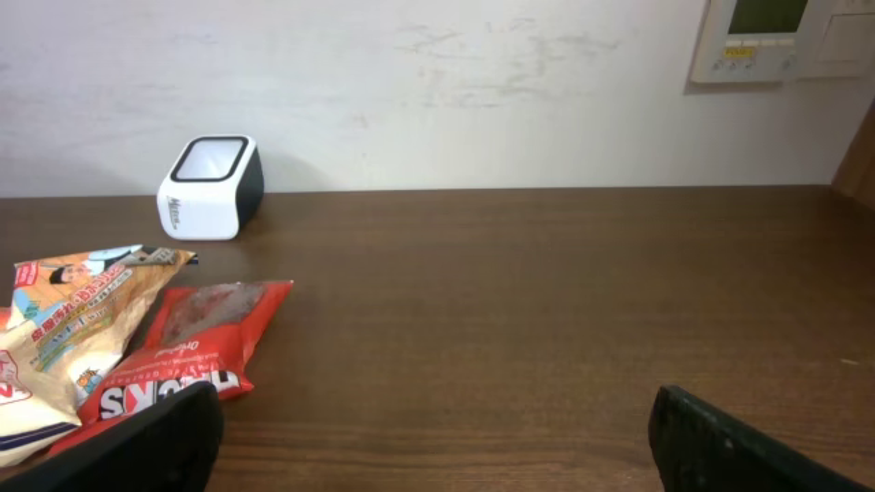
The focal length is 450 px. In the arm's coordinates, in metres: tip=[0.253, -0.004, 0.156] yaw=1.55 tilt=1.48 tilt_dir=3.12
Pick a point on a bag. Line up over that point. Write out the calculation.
Bag: at (84, 294)
Where the gripper would land: below the image
Gap right in the image ≈ -0.249 m
Gap up in the image ≈ 0.186 m
Image right, in the arm's axes = (cos(yaw), sin(yaw)) = (cos(1.55), sin(1.55)) = (0.021, 1.000)
Image up, in the arm's axes = (-sin(yaw), cos(yaw)) = (-1.000, 0.021)
Move = gap right × image right + gap up × image up = -0.249 × (0.021, 1.000) + 0.186 × (-1.000, 0.021) = (-0.191, -0.245) m
New position = tip + move = (0.253, -0.004) + (-0.191, -0.245) = (0.062, -0.249) m
Distance to move = √((-0.191)² + (-0.245)²) = 0.311 m
Already lined up (within 0.02 m)? 0.311 ≥ 0.02, so no
